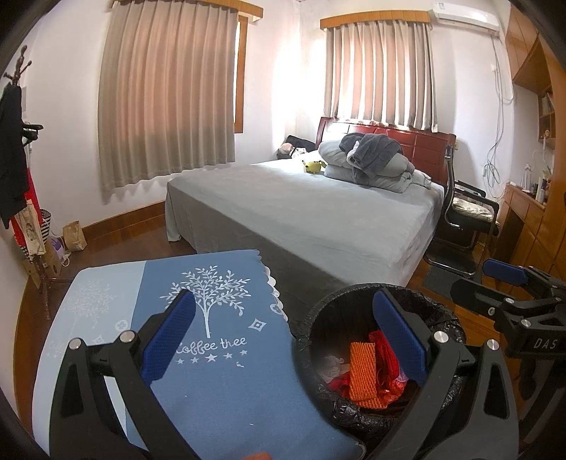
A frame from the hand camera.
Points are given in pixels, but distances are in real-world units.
Pixel (352, 80) and pixel (334, 141) are 1.32 m apart.
Pixel (352, 80) lies at roughly 2.12 m from the camera.
Looking through the camera, pixel (393, 76) is about 1.77 m away.
Pixel (334, 141) sits 1.64 m from the camera.
Taking depth into account, pixel (286, 151) and pixel (237, 158) are 0.71 m apart.
The z-distance from the camera to pixel (286, 151) is 2.87 m.
Of pixel (415, 129) and pixel (258, 131), the one sitting further away is pixel (258, 131).
